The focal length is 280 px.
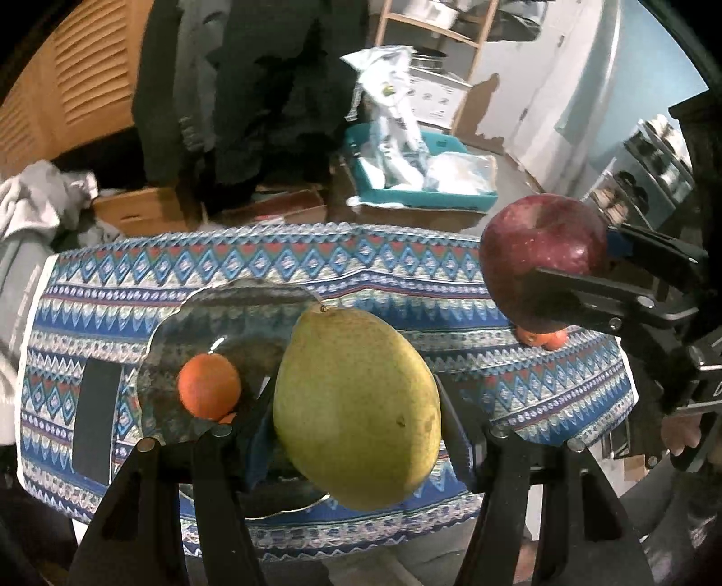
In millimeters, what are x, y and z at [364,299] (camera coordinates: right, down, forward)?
(6, -5, 325)

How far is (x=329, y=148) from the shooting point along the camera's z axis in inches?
22.10

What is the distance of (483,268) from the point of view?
111 millimetres

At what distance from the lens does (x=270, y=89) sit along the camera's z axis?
1.198ft

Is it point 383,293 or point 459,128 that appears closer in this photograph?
point 383,293

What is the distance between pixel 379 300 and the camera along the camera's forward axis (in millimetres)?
330

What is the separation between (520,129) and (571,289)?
207.7 cm

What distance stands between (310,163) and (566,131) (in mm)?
1639

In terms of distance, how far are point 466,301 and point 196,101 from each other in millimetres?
584

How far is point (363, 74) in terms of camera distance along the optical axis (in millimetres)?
366

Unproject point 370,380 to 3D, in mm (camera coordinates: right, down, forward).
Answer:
(3, 21, 75)

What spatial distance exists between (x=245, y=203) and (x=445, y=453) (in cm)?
77.4

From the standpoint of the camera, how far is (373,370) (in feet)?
0.25

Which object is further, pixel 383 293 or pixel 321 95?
pixel 321 95

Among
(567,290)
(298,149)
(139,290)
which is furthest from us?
(298,149)

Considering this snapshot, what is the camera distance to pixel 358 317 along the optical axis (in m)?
0.09

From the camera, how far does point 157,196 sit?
1.881 ft

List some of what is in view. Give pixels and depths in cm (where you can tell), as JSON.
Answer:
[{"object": "dark flat rectangle", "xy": [94, 414]}, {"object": "blue patterned cloth", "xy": [316, 270], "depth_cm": 35.7}, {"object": "clear glass plate", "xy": [234, 315]}, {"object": "orange", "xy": [208, 391], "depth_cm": 22.1}, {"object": "green pear", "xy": [356, 405], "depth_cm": 7.1}, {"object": "apple", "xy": [541, 257], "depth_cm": 8.7}]
